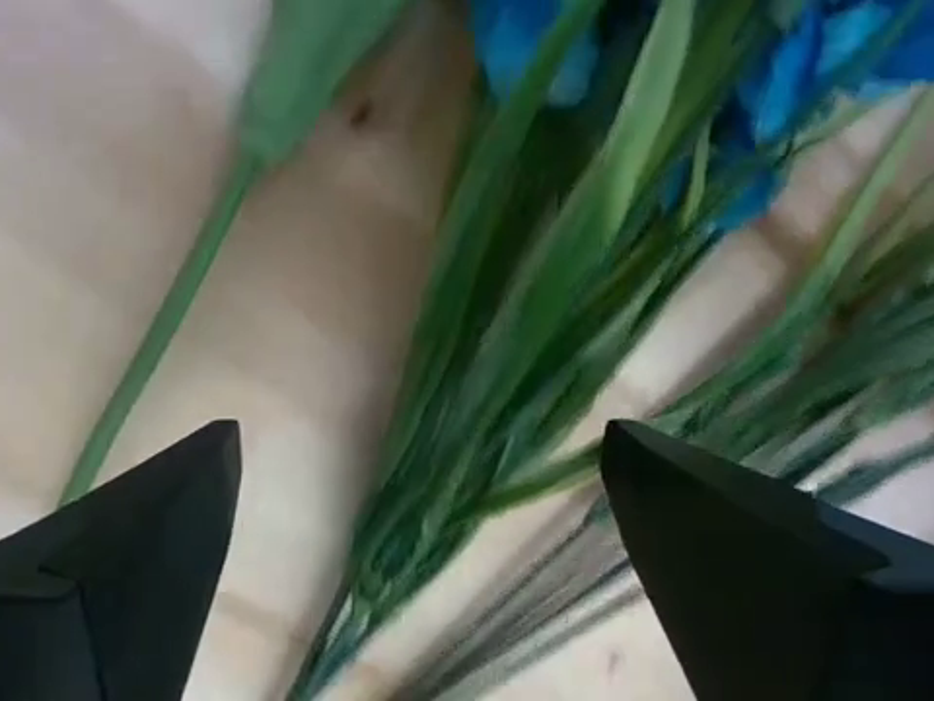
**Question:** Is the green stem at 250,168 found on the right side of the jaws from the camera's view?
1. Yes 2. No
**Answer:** 2

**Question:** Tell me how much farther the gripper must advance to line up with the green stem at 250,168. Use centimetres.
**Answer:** 1.8 cm.

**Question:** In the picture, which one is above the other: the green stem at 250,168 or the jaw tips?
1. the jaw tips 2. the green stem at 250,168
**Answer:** 2

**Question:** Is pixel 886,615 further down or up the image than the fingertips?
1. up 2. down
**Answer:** 2

